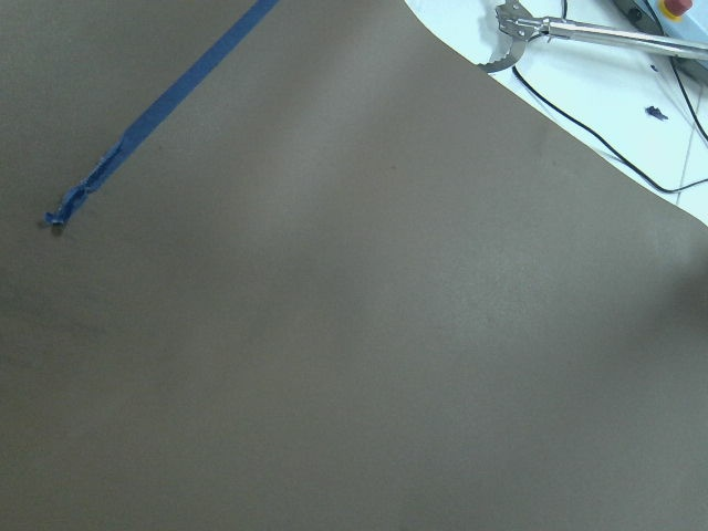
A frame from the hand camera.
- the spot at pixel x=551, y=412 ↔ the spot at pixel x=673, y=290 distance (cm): 14.3
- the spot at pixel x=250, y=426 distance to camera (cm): 23.3
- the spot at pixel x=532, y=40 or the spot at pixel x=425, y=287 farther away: spot at pixel x=532, y=40
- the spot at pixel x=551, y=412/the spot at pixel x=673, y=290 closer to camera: spot at pixel x=551, y=412
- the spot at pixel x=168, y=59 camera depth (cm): 28.4
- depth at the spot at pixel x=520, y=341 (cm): 29.7
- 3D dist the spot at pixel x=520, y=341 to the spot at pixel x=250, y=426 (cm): 15.9
